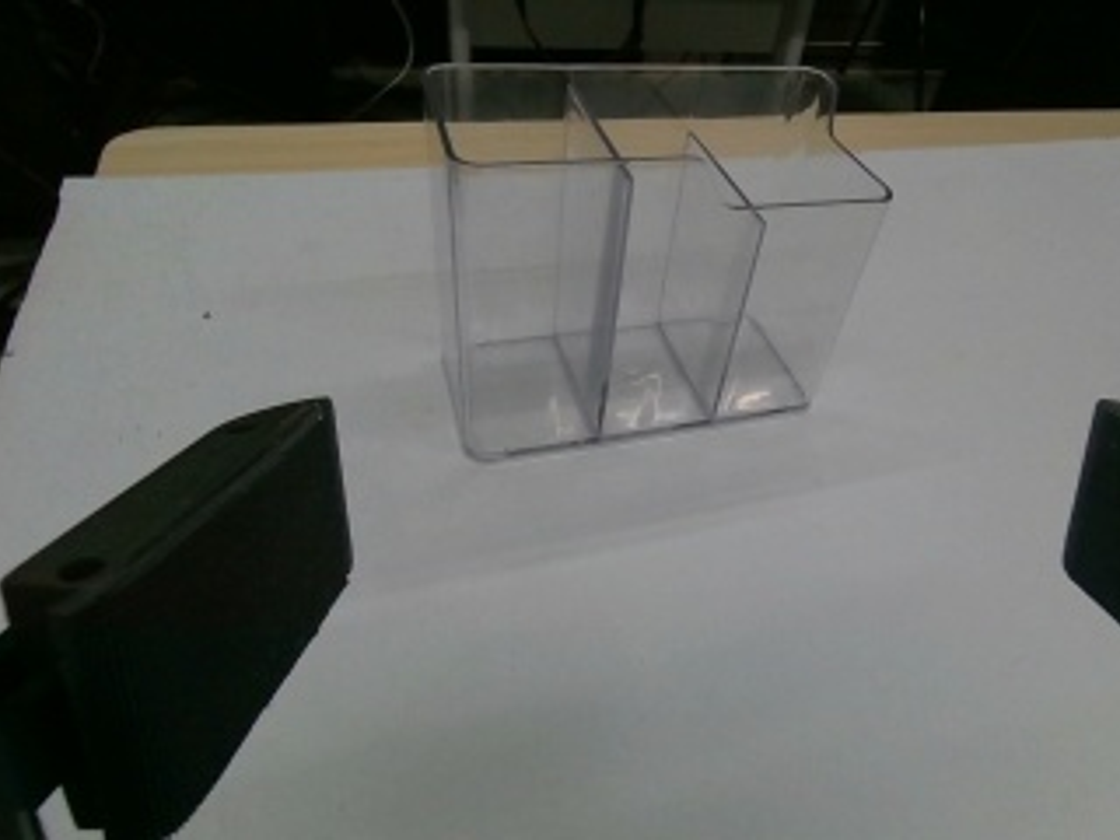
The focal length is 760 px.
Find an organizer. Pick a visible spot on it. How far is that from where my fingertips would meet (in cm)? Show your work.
Where the fingertips would meet: pixel (726, 433), depth ≈ 11.2 cm
Organizer: pixel (659, 215), depth ≈ 19.7 cm
Forward = object depth - fingertip depth = 19.7 - 11.2 = 8.5 cm
Right of the fingertips ≈ -1.0 cm
Down from the fingertips ≈ -5.5 cm
Total distance = sqrt(forward^2 + right^2 + down^2) = sqrt(8.5^2 + (-1.0)^2 + (-5.5)^2) = 10.2 cm
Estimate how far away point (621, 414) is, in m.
0.25
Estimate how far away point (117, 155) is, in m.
0.38
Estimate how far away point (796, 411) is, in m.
0.28
